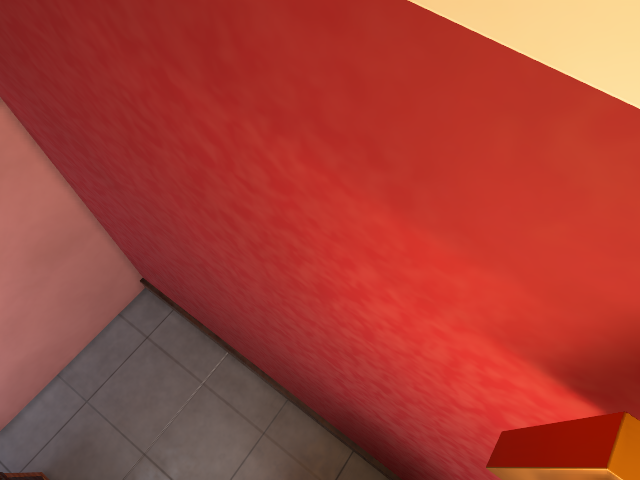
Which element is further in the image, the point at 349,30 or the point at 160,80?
the point at 160,80

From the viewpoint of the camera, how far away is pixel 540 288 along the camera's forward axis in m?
0.464

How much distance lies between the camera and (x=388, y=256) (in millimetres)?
615

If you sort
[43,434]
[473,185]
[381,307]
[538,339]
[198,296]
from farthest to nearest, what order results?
1. [43,434]
2. [198,296]
3. [381,307]
4. [538,339]
5. [473,185]

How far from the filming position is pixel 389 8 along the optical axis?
331 millimetres

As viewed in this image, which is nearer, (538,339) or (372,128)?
(372,128)

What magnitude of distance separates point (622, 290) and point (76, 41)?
0.872m

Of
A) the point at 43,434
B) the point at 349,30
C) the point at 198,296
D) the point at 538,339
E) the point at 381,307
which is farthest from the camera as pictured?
the point at 43,434

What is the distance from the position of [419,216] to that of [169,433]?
2463mm

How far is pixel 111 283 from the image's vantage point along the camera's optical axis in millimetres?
2501

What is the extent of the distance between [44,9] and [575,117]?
0.823 m

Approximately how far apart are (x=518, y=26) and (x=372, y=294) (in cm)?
61.5

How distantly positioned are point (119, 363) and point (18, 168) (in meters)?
1.449

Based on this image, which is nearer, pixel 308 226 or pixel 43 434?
pixel 308 226

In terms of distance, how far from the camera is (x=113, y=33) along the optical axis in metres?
0.626

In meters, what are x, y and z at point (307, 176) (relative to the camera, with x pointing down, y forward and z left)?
(-0.089, 0.589, 0.018)

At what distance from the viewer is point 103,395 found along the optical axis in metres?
2.513

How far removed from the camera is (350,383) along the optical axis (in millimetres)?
1361

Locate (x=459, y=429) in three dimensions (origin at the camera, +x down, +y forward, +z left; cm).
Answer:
(45.9, 101.6, -33.8)

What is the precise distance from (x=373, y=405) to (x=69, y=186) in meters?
1.569

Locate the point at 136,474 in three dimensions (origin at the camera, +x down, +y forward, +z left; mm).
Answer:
(1303, 2332, 1020)

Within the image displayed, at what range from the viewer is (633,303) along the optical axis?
400 millimetres

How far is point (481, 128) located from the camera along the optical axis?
0.360 metres
